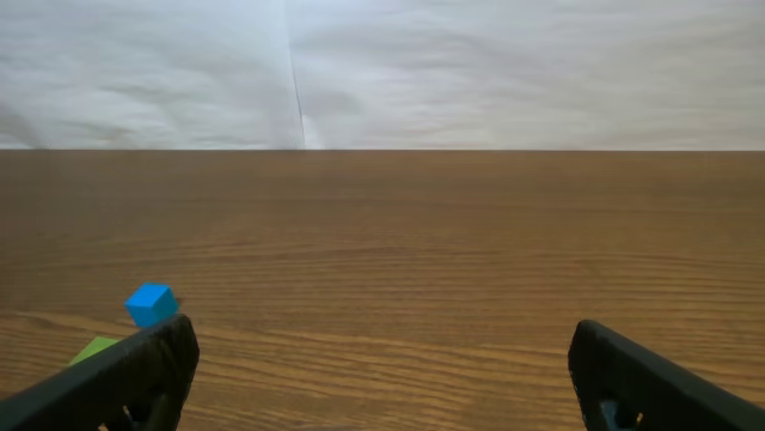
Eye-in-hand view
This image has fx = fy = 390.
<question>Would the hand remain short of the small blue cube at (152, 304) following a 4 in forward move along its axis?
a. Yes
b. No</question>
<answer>a.</answer>
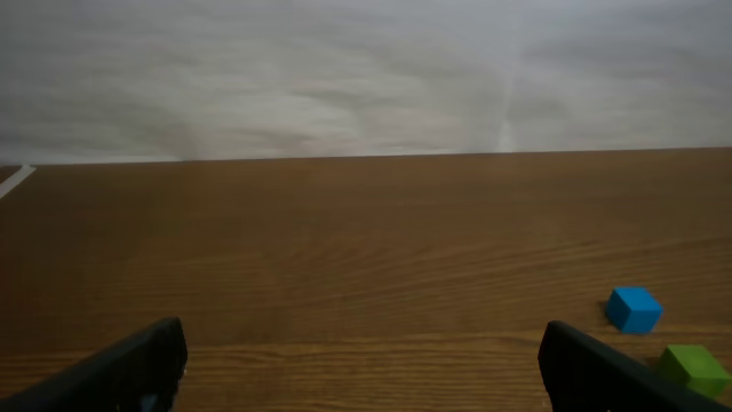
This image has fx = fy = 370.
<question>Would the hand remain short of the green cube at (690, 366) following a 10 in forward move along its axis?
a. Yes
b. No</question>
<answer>b.</answer>
